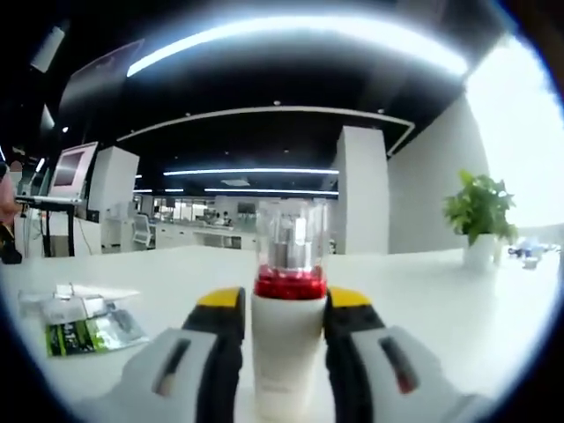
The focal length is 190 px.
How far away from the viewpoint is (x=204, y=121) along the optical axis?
2841 mm

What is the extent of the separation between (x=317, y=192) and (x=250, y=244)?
3141mm

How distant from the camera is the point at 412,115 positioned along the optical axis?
2058 millimetres

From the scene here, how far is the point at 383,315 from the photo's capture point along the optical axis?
0.279 m

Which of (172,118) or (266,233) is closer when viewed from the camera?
(266,233)

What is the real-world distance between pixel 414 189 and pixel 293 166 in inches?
111.07

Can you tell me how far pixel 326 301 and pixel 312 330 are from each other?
0.020 metres

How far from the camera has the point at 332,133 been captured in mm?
3027

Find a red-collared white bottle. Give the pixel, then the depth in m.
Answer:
(286, 352), 0.086 m

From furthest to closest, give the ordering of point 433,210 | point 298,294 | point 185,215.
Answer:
1. point 185,215
2. point 433,210
3. point 298,294

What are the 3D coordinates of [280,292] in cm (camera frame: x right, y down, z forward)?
(0.0, 4.4, 9.2)

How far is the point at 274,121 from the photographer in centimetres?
285.2

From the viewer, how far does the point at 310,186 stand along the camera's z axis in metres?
4.984

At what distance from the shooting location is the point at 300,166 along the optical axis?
14.566ft

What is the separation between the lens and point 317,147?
139.23 inches

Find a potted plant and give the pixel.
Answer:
[480, 216]

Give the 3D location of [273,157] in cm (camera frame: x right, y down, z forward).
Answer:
(-17.1, -118.9, 408.7)

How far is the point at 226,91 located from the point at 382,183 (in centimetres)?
282.3

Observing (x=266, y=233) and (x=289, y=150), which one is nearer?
(x=266, y=233)
